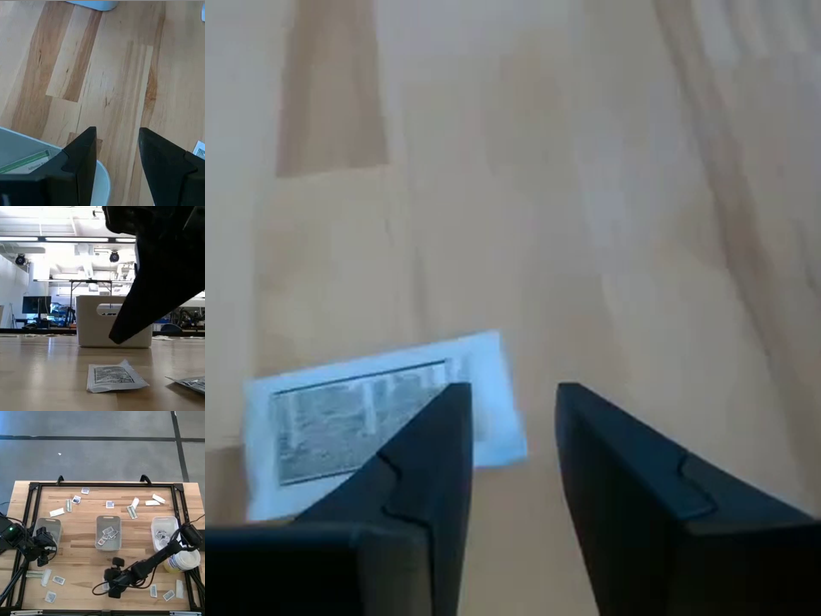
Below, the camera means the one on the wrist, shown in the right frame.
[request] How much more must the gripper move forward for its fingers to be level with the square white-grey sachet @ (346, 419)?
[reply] 1.8 centimeters.
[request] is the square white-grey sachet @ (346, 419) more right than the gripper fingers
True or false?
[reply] False.
